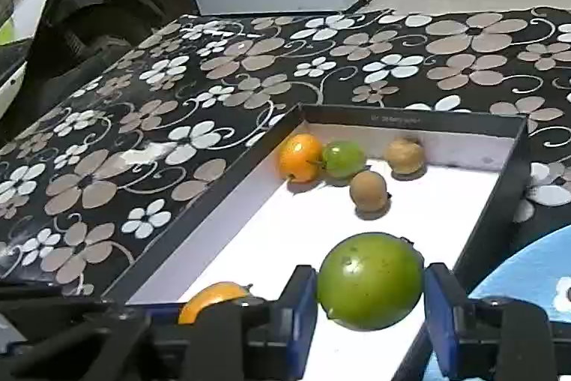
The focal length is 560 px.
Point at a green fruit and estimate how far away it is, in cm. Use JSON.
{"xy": [372, 290], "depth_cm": 13.7}
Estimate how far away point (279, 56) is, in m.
0.622
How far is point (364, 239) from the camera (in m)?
0.148
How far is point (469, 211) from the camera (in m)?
0.332
